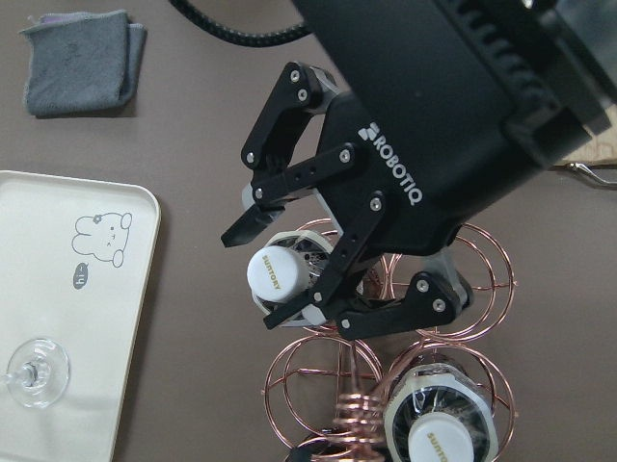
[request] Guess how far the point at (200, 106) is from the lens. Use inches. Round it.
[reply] Maybe 20 inches.
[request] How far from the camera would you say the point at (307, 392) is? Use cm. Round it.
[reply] Roughly 43 centimetres from the viewpoint.
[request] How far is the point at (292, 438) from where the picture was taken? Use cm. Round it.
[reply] Somewhere near 43 centimetres.
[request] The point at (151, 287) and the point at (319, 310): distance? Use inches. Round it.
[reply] Estimated: 12 inches.
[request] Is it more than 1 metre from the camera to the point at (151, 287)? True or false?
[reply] False
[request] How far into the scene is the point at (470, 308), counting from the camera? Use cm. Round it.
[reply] It's about 43 centimetres away.
